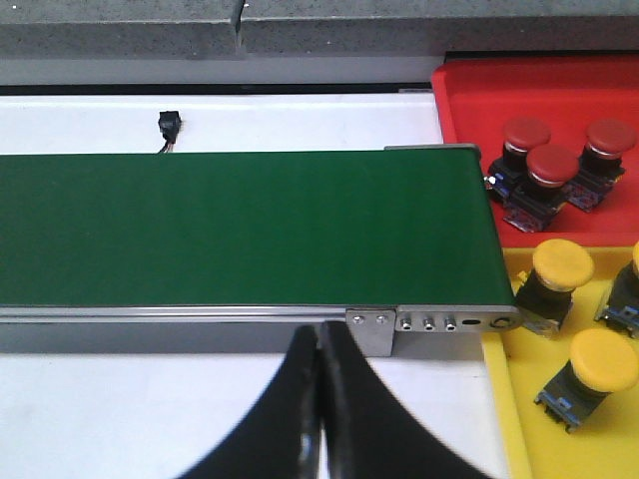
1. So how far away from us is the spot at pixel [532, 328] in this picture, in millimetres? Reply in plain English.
Around 372 millimetres.
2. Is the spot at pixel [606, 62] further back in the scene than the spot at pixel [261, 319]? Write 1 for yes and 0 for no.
1
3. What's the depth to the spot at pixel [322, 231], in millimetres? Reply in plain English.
It's 363 millimetres away.
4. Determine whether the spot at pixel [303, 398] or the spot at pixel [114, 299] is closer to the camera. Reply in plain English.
I'd say the spot at pixel [303, 398].
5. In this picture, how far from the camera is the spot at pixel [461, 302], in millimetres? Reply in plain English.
319 millimetres from the camera.
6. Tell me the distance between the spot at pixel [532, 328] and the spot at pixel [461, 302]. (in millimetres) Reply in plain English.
Close to 91 millimetres.
